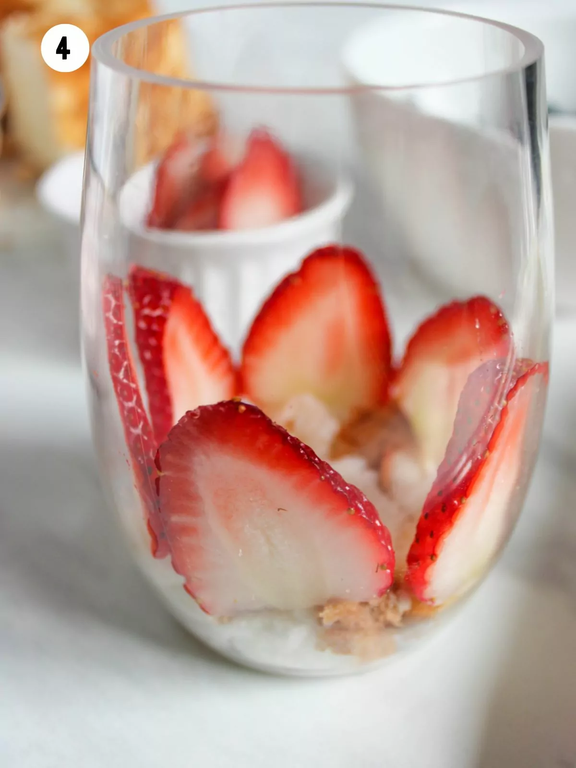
The sliced strawberry @ x=132, y=409: how long?
Answer:
2 inches.
Range to the brown crumb at bottom @ x=362, y=626?
Answer:
8 inches.
